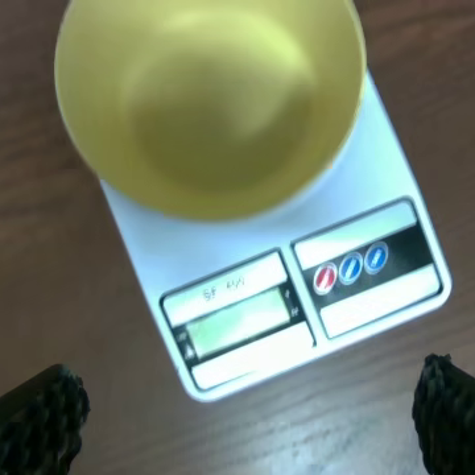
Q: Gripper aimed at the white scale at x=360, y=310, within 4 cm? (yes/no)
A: No.
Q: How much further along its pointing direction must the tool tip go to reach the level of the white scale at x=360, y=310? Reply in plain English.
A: Along where the gripper points, the separation between its tips and the white scale at x=360, y=310 is 12 cm.
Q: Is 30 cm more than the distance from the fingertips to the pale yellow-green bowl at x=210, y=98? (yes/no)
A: Yes.
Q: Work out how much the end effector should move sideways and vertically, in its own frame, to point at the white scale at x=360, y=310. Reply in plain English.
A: The alignment correction needed for the white scale at x=360, y=310 in the gripper's own frame is 6 cm to the right and 6 cm down.
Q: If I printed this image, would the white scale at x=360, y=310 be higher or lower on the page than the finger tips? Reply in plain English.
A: In the image, the white scale at x=360, y=310 appears higher than the finger tips.
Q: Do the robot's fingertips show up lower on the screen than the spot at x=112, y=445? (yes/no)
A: No.
